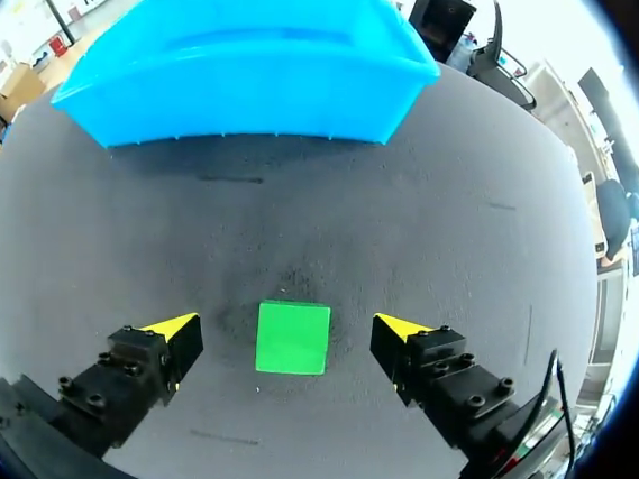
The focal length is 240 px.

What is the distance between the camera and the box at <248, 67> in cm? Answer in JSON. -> {"answer_cm": 8.2}
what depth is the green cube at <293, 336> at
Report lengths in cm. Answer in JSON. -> {"answer_cm": 8.6}
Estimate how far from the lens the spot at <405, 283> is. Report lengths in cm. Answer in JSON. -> {"answer_cm": 12.6}
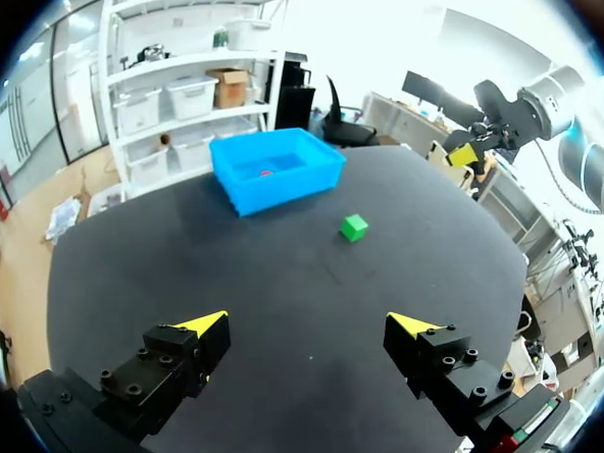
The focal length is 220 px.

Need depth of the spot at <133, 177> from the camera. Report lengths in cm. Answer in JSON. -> {"answer_cm": 112.1}
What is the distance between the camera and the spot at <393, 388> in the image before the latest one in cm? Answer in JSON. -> {"answer_cm": 11.2}
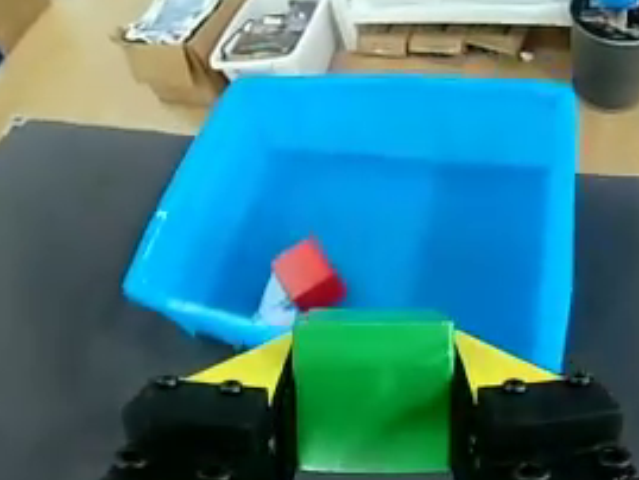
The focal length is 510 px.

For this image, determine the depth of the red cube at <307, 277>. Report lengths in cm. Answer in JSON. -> {"answer_cm": 27.9}
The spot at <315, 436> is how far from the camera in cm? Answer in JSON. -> {"answer_cm": 10.2}
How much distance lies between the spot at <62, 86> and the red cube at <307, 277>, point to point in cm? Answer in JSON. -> {"answer_cm": 222.1}
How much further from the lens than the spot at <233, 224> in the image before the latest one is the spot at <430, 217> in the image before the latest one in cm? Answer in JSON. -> {"answer_cm": 11.7}
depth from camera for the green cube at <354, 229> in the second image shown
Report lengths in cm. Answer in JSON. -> {"answer_cm": 33.9}
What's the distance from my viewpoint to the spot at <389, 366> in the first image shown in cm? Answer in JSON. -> {"answer_cm": 8.8}
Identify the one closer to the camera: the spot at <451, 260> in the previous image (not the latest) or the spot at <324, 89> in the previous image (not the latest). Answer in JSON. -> {"answer": "spot at <451, 260> in the previous image (not the latest)"}
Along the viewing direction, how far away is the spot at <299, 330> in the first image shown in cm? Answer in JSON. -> {"answer_cm": 8.7}
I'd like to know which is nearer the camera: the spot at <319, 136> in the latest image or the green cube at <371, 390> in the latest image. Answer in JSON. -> {"answer": "green cube at <371, 390> in the latest image"}
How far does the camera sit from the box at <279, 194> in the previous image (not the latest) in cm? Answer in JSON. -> {"answer_cm": 37.2}
